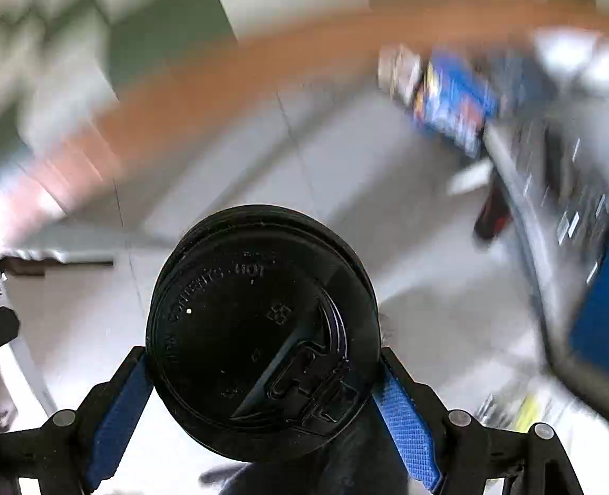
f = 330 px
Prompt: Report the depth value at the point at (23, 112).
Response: About 124 mm from the camera.

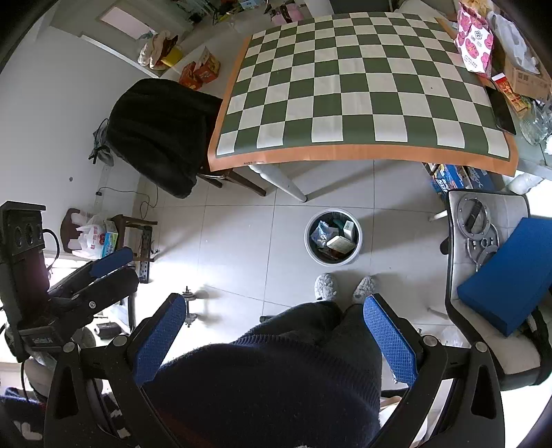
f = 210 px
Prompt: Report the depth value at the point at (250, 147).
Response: About 519 mm from the camera.

